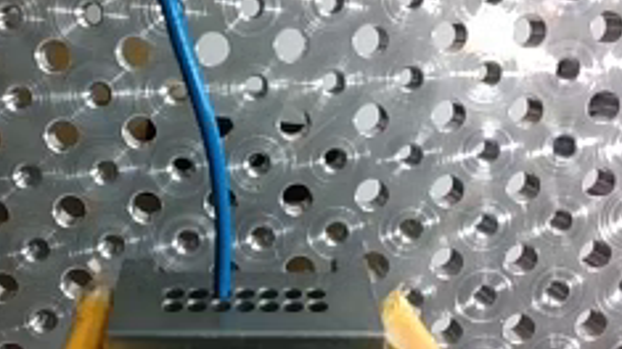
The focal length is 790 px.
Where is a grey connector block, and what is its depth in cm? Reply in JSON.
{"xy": [273, 345], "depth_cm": 12.5}
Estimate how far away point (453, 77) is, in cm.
20.5
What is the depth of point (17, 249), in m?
0.211
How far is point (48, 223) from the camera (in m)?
0.210
